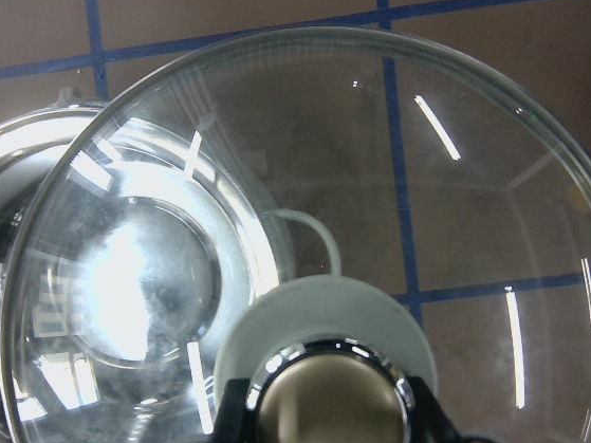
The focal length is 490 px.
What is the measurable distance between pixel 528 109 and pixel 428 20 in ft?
0.824

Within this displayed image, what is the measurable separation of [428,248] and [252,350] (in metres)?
0.285

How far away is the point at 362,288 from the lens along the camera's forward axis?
0.153 m

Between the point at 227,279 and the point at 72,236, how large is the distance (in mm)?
105

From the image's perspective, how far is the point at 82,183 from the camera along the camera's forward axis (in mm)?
196

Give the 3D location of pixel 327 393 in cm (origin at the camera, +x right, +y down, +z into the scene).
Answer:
(0.8, 4.5, 12.7)

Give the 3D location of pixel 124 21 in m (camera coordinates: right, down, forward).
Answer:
(-0.143, -0.167, 0.405)

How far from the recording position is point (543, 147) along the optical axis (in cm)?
18.4

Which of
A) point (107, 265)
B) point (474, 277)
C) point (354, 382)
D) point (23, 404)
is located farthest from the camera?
point (474, 277)

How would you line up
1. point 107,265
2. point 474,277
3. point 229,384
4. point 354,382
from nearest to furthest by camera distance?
1. point 354,382
2. point 229,384
3. point 107,265
4. point 474,277

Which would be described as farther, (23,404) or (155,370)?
(155,370)

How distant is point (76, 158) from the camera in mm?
189

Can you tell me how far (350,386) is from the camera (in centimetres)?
12.8

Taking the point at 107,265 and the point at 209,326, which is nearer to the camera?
the point at 107,265

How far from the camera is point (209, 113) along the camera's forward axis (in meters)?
0.218

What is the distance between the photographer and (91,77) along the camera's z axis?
40.9 centimetres

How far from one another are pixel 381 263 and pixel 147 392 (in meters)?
0.230

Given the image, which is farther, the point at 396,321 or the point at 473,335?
the point at 473,335

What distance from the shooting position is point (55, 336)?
199 mm

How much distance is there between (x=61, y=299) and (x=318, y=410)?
0.419 ft

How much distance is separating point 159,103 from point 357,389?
13.5cm

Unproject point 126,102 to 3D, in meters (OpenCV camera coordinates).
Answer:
(-0.066, -0.046, 0.189)

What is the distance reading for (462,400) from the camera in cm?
41.6
